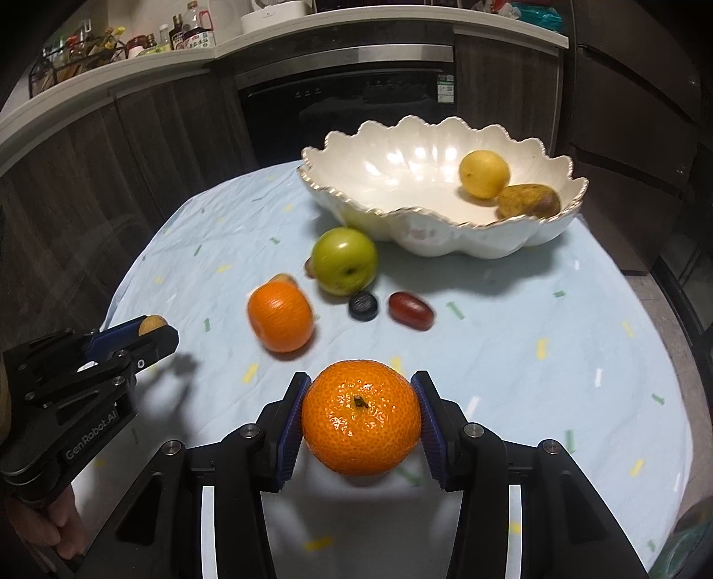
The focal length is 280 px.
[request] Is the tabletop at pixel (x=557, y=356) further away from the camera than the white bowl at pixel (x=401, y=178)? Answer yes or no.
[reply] No.
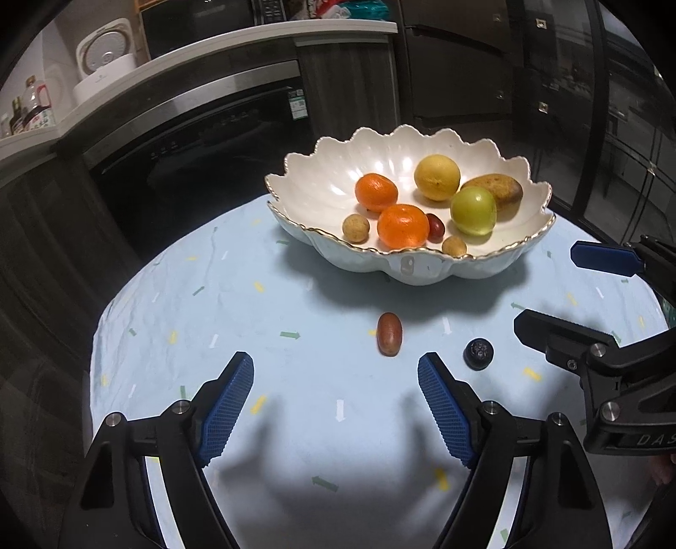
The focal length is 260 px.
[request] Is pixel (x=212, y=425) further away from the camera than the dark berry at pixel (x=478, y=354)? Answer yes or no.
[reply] No.
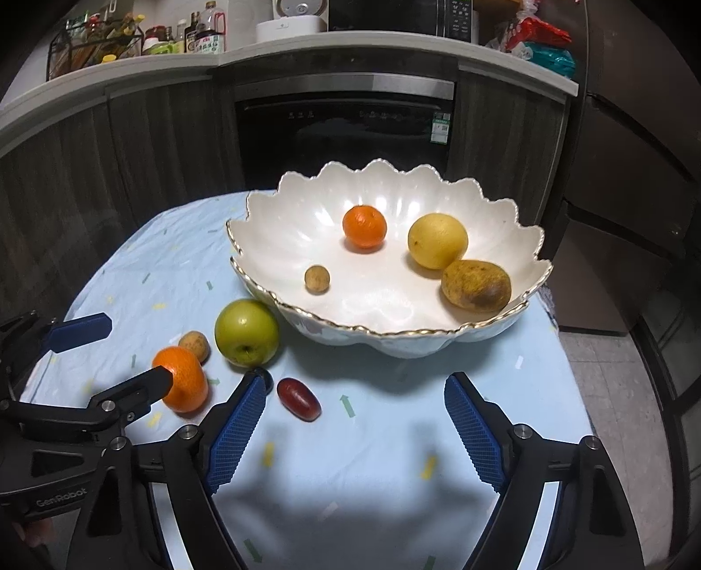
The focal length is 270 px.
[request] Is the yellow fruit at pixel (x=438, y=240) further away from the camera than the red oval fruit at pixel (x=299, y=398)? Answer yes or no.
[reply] Yes.
